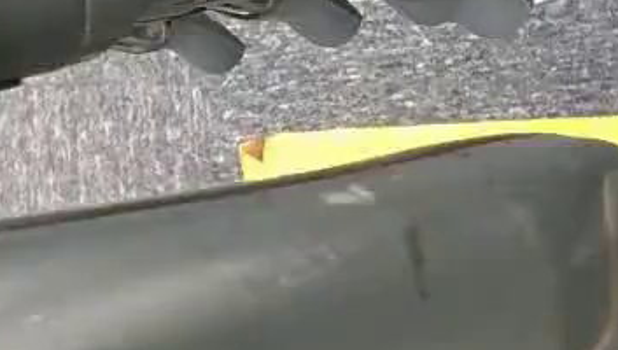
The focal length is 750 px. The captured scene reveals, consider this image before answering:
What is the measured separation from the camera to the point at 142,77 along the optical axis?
855mm

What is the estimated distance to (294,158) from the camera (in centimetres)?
76.0

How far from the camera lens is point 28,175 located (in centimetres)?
96.8

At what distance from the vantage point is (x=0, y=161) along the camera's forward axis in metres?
0.992

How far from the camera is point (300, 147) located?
0.755 metres

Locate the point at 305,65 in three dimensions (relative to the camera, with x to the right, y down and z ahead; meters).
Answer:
(-0.003, -0.107, 0.747)

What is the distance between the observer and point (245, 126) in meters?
0.789

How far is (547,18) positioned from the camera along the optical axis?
2.061 ft

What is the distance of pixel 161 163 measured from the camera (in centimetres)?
85.3

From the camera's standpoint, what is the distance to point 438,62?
2.221 feet
